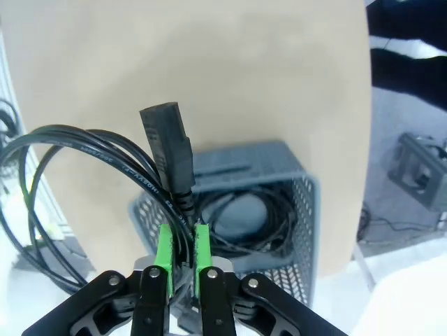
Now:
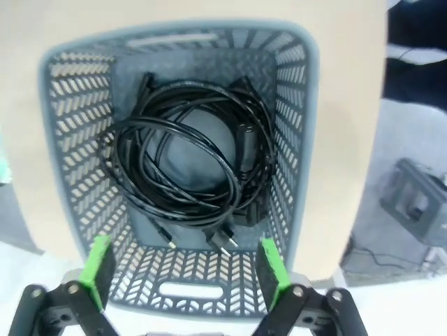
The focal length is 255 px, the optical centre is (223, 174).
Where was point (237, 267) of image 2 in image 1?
[278, 279]
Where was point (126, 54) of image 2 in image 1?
hidden
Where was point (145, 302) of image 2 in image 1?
hidden
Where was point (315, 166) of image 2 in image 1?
[323, 206]
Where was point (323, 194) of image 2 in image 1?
[331, 221]
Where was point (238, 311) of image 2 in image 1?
hidden
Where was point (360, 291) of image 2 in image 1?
[381, 258]
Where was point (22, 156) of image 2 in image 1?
[91, 231]
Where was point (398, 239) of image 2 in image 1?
[410, 205]
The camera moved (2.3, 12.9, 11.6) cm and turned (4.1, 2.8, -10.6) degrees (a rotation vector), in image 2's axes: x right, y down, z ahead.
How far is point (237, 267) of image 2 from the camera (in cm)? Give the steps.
Match in image 1: (278, 279)
Lens distortion: too large to triangulate
Depth by eye ≈ 34.6 cm
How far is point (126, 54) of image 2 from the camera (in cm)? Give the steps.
Match in image 1: hidden, so can't triangulate
Depth by eye ≈ 25.7 cm
